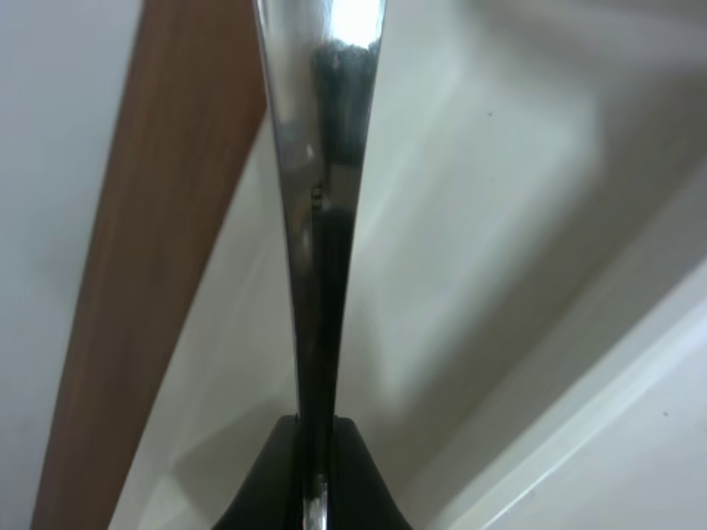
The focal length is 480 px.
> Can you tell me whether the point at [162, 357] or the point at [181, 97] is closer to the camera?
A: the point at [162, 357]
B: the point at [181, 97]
B: the point at [181, 97]
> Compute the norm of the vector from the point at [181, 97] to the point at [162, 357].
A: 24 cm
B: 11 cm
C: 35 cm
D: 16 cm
D: 16 cm
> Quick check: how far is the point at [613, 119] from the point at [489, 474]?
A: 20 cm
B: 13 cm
B: 13 cm
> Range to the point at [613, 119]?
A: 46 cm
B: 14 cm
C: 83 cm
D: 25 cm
B: 14 cm
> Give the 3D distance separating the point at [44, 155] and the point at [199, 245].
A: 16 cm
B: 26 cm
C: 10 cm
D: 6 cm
C: 10 cm
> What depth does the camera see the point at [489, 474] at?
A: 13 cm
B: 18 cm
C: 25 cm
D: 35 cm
B: 18 cm
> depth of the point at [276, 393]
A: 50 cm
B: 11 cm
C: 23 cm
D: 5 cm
C: 23 cm
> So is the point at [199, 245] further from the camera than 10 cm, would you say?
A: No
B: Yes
B: Yes
